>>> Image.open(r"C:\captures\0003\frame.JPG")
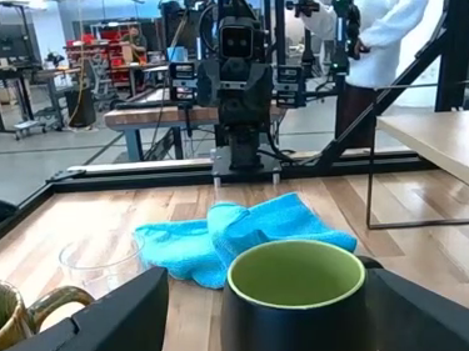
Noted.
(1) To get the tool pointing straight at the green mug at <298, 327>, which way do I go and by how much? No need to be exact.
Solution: right: 21 millimeters; down: 74 millimeters
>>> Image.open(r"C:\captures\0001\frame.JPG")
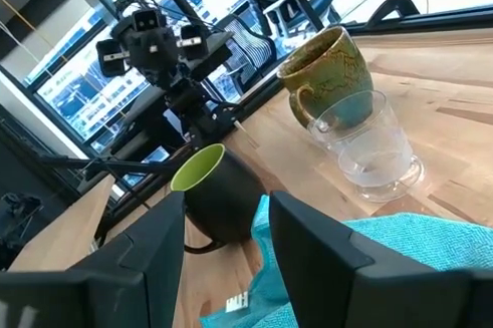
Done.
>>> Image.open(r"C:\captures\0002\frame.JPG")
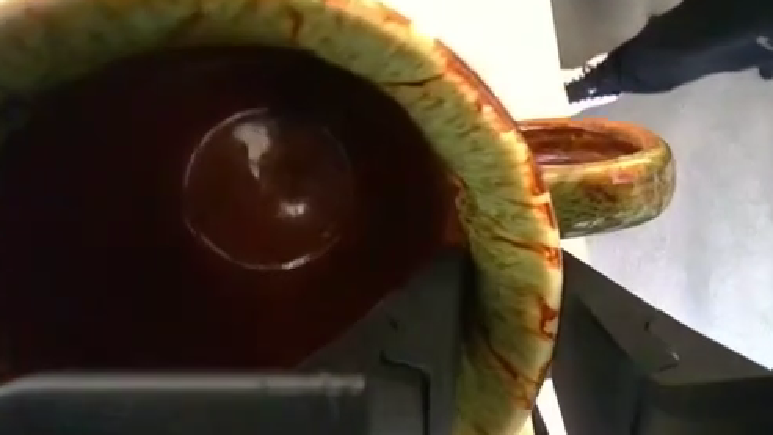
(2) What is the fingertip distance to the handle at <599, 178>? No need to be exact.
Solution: roughly 28 millimeters
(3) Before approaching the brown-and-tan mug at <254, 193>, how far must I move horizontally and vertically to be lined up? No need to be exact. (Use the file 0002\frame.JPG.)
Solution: left: 69 millimeters; up: 3 millimeters
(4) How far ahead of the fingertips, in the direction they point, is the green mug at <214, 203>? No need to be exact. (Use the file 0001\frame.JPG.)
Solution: roughly 229 millimeters
